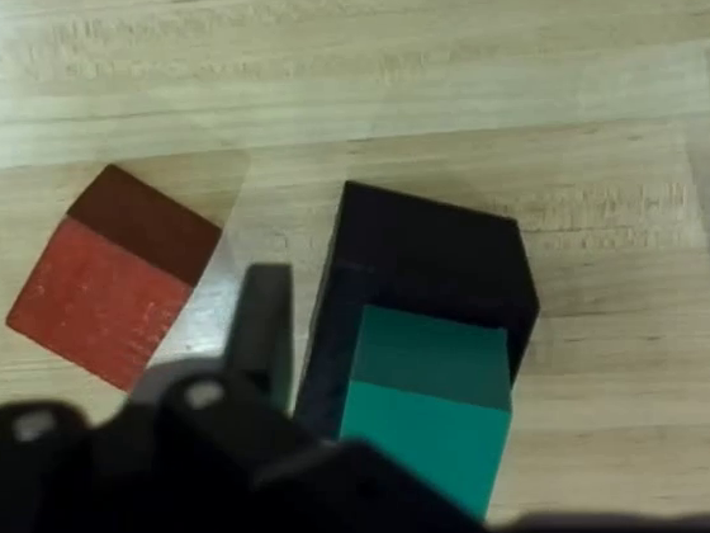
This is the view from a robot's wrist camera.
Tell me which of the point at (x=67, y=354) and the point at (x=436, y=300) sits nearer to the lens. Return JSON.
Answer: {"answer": "point at (x=436, y=300)"}
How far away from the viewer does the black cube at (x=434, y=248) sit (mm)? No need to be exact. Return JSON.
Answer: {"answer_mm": 308}
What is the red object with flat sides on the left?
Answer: It is a red block, roughly cube-shaped.
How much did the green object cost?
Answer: The photo can't show what it cost, so I can't tell.
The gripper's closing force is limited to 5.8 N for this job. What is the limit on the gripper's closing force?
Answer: The closing force is limited to 5.8 N.
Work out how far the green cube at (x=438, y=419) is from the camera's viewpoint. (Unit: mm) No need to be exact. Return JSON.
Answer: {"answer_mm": 251}
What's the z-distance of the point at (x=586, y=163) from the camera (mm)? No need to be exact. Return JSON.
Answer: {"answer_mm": 335}
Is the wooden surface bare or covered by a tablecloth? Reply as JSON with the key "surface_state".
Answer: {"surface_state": "bare"}
